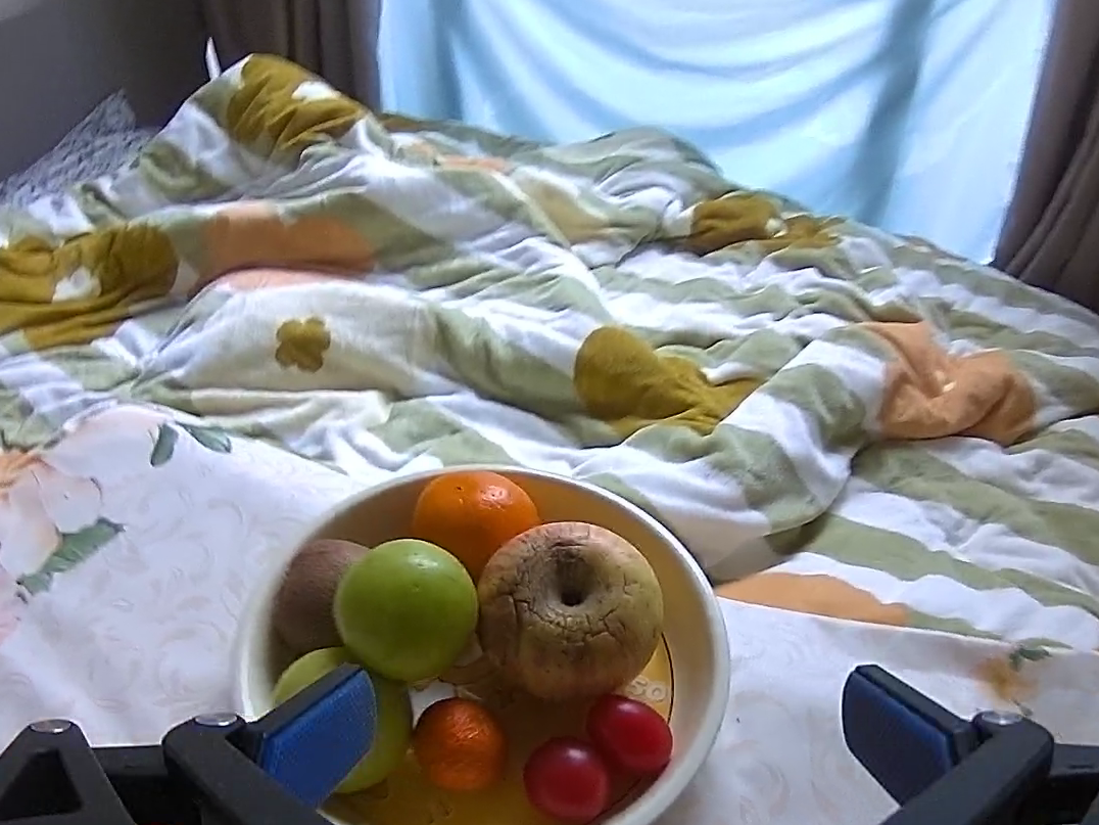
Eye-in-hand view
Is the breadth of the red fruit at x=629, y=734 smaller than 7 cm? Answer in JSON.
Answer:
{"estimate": true}
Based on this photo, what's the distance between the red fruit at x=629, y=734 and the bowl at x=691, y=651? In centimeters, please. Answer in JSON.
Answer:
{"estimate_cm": 5.5}
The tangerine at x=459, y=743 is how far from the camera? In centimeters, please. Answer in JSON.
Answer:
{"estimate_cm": 25.6}
